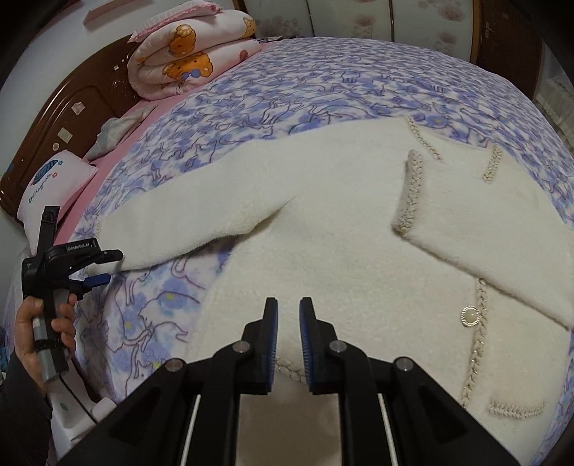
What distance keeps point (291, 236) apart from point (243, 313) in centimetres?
9.9

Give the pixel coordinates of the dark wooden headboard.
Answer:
(72, 108)

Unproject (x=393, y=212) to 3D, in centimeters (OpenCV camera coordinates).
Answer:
(12.3, -4.0, 23.3)

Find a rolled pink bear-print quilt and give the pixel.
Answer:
(186,53)

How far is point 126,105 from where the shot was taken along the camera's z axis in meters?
0.790

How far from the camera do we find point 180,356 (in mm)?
207

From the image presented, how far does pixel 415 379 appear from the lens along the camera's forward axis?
0.056 meters

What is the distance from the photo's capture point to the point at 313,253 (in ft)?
0.760

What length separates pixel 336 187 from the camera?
26.3 centimetres

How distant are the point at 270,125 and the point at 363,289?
1.162 ft

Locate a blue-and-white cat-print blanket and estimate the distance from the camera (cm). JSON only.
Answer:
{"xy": [323, 82], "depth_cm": 46.7}

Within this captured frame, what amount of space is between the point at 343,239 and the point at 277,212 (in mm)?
86

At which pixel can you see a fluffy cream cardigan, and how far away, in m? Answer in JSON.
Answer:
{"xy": [323, 229], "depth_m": 0.240}

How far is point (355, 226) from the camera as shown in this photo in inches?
9.22

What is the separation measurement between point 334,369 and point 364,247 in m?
0.170

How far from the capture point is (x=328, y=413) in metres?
0.154

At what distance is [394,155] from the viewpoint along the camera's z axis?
27.3 cm

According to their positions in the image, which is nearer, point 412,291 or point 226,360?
point 226,360

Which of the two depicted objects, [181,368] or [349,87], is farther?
[349,87]

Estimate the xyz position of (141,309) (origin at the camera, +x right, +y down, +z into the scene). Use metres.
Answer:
(-0.201, 0.086, 0.245)

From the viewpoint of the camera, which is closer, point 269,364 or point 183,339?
point 269,364

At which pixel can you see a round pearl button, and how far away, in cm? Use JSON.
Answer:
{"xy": [470, 317], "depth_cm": 15.8}

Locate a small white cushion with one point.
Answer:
[53, 186]
